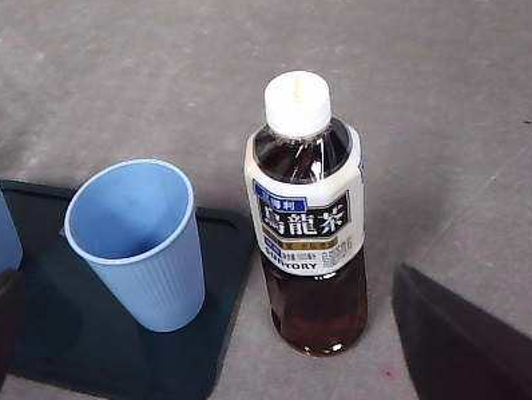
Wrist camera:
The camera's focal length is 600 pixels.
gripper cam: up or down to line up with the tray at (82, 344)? down
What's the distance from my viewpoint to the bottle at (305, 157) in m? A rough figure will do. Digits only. 0.29
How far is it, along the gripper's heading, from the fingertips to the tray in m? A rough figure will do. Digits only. 0.24
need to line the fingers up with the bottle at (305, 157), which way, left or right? right
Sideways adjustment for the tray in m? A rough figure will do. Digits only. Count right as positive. -0.09
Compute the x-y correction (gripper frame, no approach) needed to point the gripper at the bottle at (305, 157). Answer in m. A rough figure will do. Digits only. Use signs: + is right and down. [0.05, 0.04]
